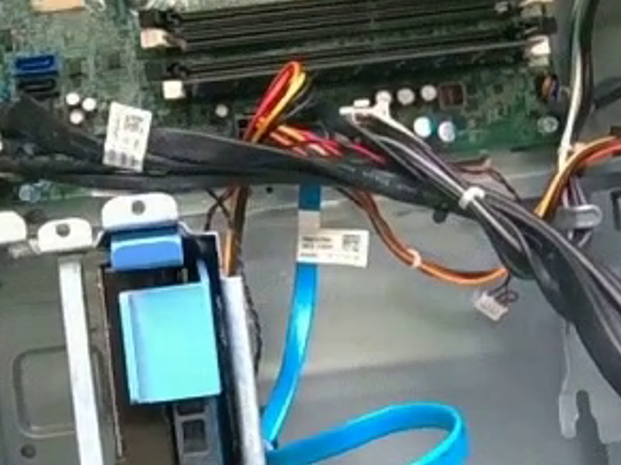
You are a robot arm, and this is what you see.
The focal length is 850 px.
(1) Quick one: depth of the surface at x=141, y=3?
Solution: About 33.0 cm
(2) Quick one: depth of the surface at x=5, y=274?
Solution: About 33.4 cm
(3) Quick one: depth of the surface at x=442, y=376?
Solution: About 36.7 cm
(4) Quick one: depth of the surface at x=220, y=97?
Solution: About 32.9 cm
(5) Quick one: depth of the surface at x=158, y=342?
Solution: About 19.3 cm
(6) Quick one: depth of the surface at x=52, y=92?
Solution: About 32.0 cm
